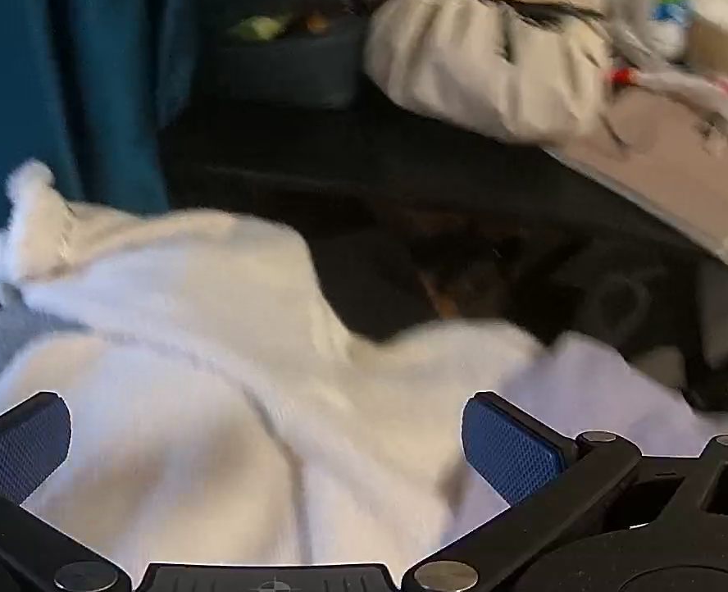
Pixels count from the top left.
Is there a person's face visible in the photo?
No, there isn't.
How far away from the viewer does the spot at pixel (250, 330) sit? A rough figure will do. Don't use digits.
thirty-four centimetres
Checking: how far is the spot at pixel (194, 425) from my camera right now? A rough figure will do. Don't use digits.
twenty-eight centimetres
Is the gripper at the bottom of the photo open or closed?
The gripper is open.
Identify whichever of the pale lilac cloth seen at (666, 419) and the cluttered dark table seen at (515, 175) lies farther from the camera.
the cluttered dark table
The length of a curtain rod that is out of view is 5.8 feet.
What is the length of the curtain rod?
The curtain rod is 5.8 feet long.
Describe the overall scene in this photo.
A black gripper with blue pads is in front of a rumpled pile of white and pale lilac fabric. Behind it is a dark surface holding a cream-coloured gathered bag and other items, with a teal cloth hanging at the left. The view is somewhat blurry.
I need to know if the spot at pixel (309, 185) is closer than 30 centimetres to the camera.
nope
